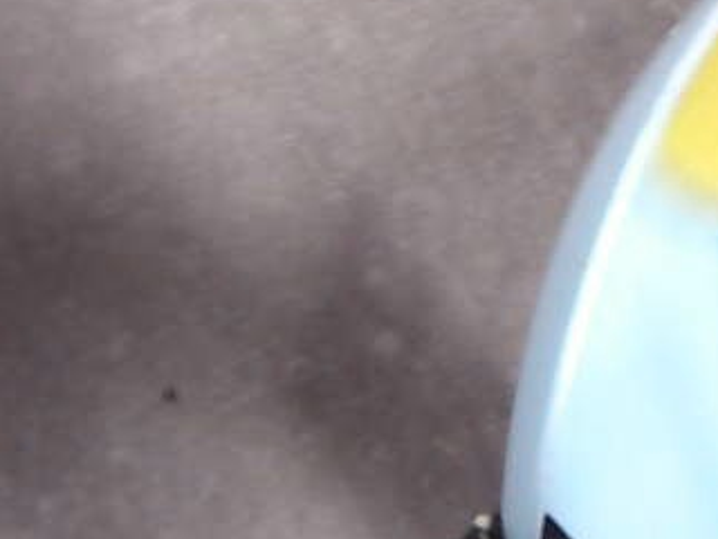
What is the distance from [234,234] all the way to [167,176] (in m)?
0.026

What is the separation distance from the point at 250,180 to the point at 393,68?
0.221 ft

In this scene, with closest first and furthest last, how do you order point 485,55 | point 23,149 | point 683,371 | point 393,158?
point 683,371
point 23,149
point 393,158
point 485,55

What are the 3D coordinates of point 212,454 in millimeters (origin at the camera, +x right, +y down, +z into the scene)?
(-40, 51, 289)

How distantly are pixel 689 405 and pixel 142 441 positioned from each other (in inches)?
6.92

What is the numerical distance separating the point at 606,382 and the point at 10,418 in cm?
19.2

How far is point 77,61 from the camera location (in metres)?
0.330

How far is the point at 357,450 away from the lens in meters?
0.296

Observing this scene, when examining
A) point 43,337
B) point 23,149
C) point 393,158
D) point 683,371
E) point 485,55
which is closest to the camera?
point 683,371

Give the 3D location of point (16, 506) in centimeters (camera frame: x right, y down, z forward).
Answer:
(-8.7, 6.2, 27.7)

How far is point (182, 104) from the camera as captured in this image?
1.080 feet

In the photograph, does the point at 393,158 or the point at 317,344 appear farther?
the point at 393,158

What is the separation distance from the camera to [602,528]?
140 millimetres

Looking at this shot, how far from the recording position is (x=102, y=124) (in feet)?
1.056

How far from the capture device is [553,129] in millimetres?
355

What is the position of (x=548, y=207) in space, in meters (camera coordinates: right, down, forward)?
(0.064, -0.021, 0.341)

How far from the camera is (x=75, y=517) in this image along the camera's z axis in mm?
278

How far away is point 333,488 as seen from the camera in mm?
291

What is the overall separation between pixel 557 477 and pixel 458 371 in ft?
0.572

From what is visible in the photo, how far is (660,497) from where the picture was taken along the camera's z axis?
0.485 ft

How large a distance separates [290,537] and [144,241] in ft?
0.312

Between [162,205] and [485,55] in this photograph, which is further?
[485,55]

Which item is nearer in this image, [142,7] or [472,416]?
[472,416]
